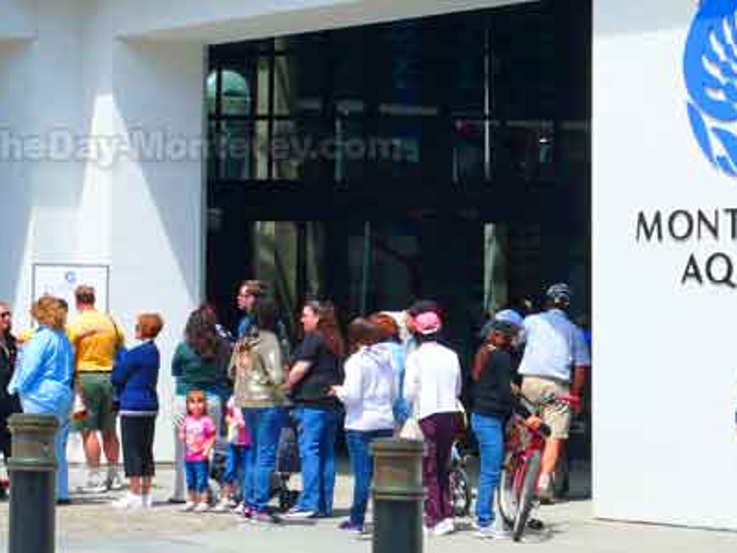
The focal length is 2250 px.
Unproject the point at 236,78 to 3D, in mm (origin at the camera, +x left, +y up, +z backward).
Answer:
(1420, 2135, -24264)

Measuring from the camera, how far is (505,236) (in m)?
24.1

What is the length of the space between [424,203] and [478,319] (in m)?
1.36

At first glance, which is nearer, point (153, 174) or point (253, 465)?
point (253, 465)

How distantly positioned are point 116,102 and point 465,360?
5036 millimetres

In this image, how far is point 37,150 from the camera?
2136cm

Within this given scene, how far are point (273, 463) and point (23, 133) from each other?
5947 mm

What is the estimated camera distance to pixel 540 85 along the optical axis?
23.9 meters

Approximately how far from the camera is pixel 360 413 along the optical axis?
1582cm

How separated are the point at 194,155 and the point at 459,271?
382 centimetres

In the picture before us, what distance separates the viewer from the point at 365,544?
1527 cm

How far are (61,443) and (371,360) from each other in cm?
291

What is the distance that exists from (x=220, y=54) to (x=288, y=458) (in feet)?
27.5

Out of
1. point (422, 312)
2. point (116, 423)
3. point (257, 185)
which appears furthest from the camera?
point (257, 185)

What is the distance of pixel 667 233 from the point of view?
16.4 m

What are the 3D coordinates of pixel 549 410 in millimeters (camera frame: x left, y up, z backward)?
(-1425, -1049, -17709)

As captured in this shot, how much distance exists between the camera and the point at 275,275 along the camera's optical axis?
24238 millimetres

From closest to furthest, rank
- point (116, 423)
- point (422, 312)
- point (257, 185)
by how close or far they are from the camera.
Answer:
point (422, 312), point (116, 423), point (257, 185)

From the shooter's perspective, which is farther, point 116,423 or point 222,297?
point 222,297

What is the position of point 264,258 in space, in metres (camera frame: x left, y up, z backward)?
(1.12, 0.19, -24.27)

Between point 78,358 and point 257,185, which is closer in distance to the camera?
point 78,358

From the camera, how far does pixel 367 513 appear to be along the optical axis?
1695 centimetres

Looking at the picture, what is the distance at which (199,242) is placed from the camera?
71.2 ft
